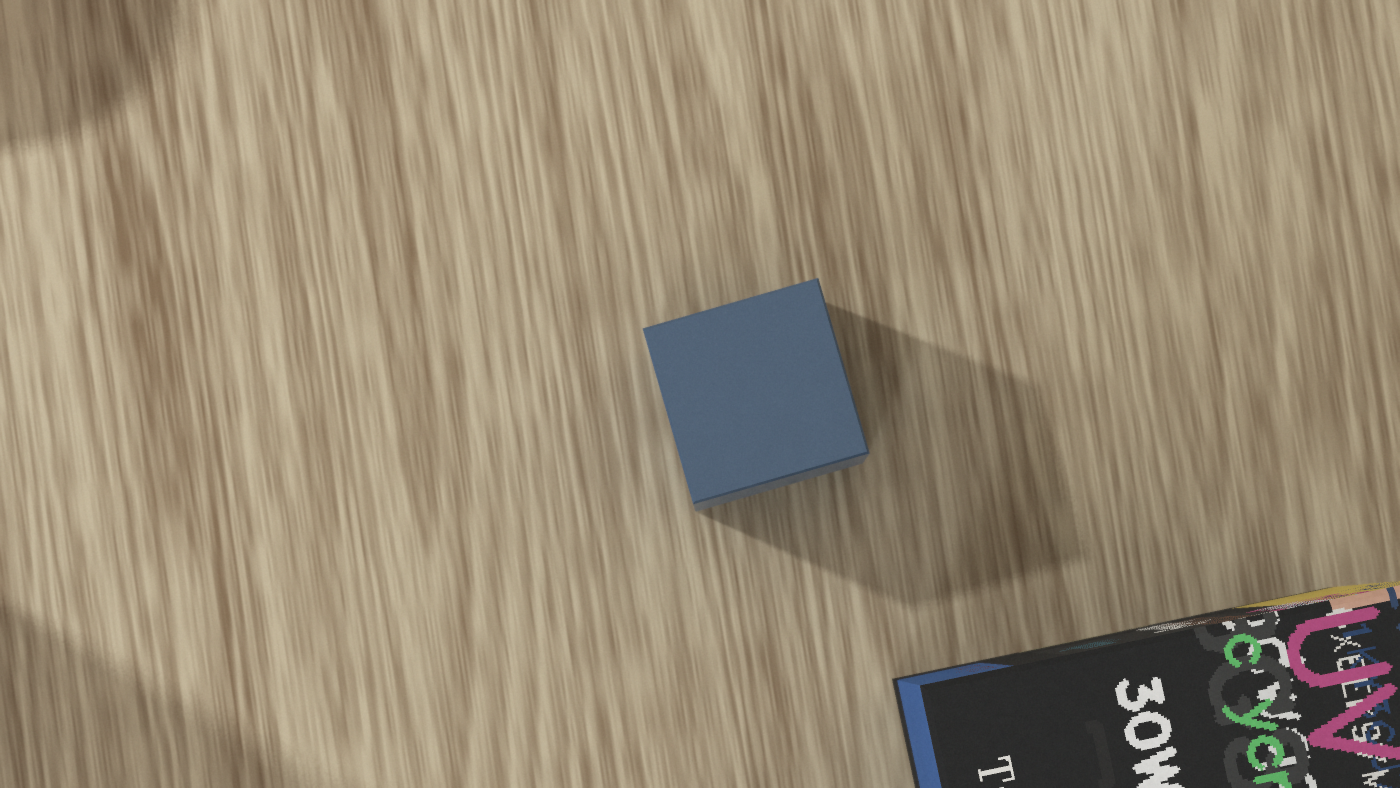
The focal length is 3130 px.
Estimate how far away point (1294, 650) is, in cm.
39.5
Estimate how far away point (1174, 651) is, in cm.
39.6
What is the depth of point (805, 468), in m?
0.447
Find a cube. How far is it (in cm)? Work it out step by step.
Position in the image: (756, 394)
Edges: (731, 303), (783, 485)
Size in the image = sqrt((783 - 731)^2 + (485 - 303)^2) = 189 px
True size ≈ 2.7 cm
Depth = focal length * true size / size in the image = 3130 * 2.7 / 189 = 44.7 cm
